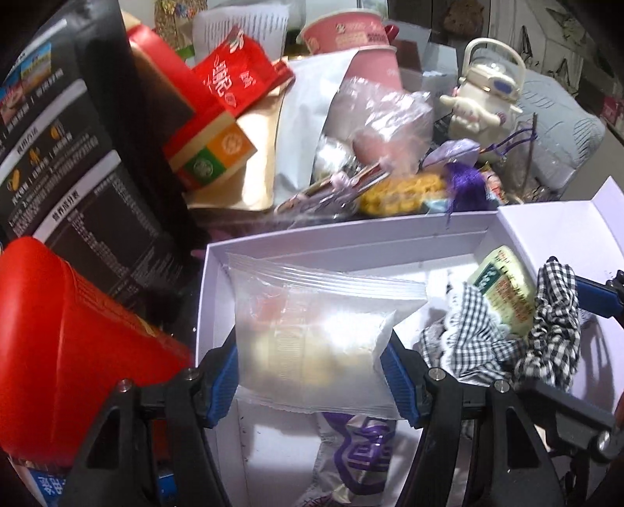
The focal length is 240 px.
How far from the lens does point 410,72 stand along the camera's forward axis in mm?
236

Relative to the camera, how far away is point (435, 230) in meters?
0.15

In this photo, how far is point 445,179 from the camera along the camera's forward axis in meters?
0.15

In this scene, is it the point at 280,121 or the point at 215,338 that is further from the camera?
the point at 280,121

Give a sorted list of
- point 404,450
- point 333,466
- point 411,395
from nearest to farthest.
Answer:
point 411,395 < point 333,466 < point 404,450

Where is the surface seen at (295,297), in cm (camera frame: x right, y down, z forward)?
(-0.6, 1.4, 9.6)

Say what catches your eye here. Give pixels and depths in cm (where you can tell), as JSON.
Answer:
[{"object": "green-and-cream packet", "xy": [507, 293], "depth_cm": 12.8}, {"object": "purple-printed packet", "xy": [359, 456], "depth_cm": 8.5}, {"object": "open white box", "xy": [343, 244], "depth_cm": 15.7}, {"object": "red container", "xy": [66, 351]}, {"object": "black pouch", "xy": [70, 156]}, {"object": "clear zip bag", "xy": [312, 335]}]

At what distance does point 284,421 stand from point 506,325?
0.16m

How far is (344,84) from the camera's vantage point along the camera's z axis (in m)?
0.14

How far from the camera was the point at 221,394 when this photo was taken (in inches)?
2.80

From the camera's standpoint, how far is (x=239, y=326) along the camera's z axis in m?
0.09

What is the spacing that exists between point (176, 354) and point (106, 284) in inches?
2.52

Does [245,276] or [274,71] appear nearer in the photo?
[245,276]

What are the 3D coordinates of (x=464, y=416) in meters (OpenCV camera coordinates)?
(0.054, 0.054, 0.058)

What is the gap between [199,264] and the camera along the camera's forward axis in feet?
0.61

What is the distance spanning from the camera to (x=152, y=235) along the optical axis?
0.13 metres

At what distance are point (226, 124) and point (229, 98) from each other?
9.9cm

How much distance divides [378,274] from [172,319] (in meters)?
0.17
